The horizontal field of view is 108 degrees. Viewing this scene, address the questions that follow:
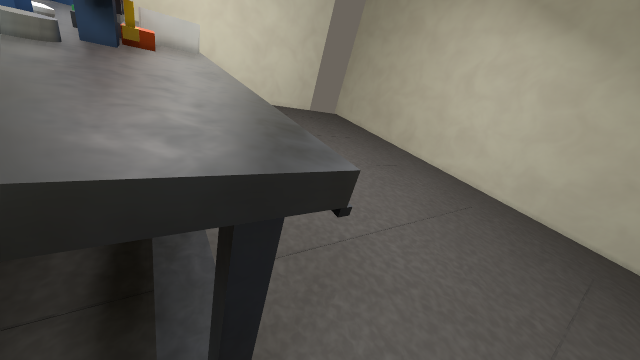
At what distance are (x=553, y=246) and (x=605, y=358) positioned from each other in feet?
4.19

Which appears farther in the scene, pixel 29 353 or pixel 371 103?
pixel 371 103

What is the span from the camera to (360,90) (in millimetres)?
4838

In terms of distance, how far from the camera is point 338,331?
98.0 centimetres

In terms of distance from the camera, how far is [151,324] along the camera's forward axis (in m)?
0.83

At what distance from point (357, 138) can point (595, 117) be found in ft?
8.67

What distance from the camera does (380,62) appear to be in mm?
4388

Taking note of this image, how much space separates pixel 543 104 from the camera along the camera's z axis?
2.60m

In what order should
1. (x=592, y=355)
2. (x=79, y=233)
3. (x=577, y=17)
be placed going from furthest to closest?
(x=577, y=17)
(x=592, y=355)
(x=79, y=233)

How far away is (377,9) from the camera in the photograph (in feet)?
14.38

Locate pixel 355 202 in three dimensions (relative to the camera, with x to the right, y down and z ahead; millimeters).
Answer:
(300, 190, 1990)

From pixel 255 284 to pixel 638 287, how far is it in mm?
3229

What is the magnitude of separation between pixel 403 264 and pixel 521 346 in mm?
627

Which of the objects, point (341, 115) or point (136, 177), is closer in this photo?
point (136, 177)

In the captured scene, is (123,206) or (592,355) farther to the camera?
(592,355)

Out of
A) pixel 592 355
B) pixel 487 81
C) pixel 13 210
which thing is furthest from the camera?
pixel 487 81

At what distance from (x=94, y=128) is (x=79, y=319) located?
98.7 centimetres

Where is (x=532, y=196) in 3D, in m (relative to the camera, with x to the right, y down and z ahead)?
(2.451, 0.190, 2.718)

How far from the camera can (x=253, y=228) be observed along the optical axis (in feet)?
1.03

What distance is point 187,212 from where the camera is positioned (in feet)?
0.64

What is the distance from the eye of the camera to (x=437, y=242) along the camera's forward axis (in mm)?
1769

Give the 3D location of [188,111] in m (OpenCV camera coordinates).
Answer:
(-0.175, -0.091, 0.313)

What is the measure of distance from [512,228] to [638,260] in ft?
3.38
